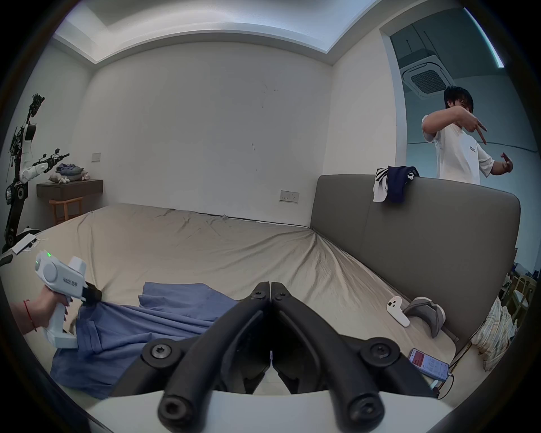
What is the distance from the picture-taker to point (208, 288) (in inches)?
17.74

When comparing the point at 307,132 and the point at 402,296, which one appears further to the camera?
the point at 307,132

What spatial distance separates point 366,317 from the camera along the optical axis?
0.384 meters

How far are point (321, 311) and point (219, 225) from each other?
89.0cm

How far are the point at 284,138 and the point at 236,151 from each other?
0.439 metres

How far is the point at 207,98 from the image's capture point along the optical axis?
1114 mm

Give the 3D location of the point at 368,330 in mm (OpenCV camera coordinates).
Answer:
(287, 332, 332)

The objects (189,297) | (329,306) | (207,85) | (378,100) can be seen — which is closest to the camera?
(189,297)

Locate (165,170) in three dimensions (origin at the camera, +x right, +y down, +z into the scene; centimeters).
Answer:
(-94.4, -41.2, 120.1)

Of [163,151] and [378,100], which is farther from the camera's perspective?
[163,151]

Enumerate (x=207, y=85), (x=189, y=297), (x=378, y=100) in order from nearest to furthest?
(x=189, y=297)
(x=378, y=100)
(x=207, y=85)

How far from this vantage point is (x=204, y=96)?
1101 mm

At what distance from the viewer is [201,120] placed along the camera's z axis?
1160 millimetres

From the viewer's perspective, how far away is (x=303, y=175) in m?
1.436

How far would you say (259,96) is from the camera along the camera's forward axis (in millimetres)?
1194

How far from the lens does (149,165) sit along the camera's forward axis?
115.3 centimetres

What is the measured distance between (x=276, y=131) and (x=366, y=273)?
4.253 ft

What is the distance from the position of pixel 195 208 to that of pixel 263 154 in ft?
2.545

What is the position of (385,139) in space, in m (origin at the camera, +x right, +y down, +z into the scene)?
(0.671, -0.453, 0.708)

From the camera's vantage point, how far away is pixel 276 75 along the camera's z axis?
3.792ft

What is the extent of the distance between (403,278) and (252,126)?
4.880 ft

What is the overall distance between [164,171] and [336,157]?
1.515m

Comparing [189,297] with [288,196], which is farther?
[288,196]
